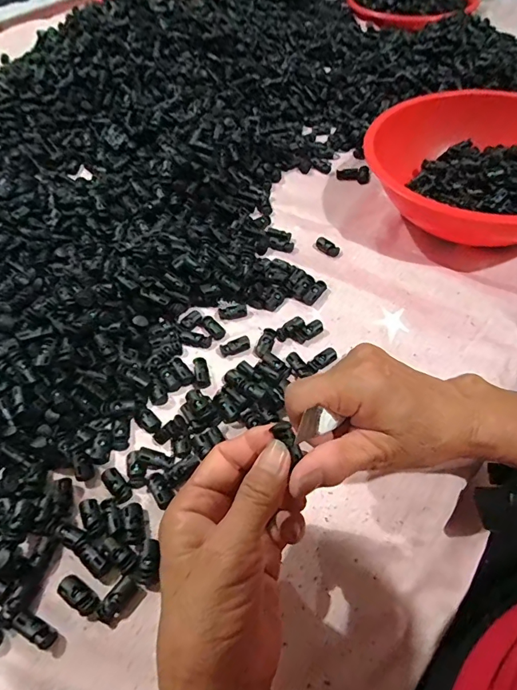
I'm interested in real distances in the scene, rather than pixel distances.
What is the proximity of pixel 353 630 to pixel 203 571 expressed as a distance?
0.127 meters

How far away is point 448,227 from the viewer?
40.7 cm

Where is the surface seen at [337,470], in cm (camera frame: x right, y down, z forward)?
(4.2, 6.6, 22.1)

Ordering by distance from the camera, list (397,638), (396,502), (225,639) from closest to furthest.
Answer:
(225,639) → (397,638) → (396,502)

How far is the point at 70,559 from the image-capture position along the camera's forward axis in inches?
11.82

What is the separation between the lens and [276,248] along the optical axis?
47.9cm

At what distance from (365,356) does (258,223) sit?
0.948ft

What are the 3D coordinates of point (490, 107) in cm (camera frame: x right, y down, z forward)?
(27.1, -27.5, 49.5)

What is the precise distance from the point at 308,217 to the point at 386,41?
0.422 metres

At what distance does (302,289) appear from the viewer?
0.424m

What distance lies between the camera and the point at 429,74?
0.570m

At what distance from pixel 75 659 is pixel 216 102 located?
0.583 meters

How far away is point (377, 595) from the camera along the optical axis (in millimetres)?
256

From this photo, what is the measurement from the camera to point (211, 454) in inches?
9.65

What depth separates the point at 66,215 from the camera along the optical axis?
509 mm

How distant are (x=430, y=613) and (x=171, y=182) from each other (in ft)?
1.546

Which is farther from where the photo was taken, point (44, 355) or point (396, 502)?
point (44, 355)

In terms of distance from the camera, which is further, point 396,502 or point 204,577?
point 396,502

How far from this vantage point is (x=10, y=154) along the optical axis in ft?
1.986

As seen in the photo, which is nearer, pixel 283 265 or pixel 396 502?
pixel 396 502

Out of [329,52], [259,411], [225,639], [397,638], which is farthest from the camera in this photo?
[329,52]

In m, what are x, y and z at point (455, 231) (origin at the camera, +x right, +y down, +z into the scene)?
(0.191, -0.109, 0.407)

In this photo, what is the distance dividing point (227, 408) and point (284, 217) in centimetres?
26.2
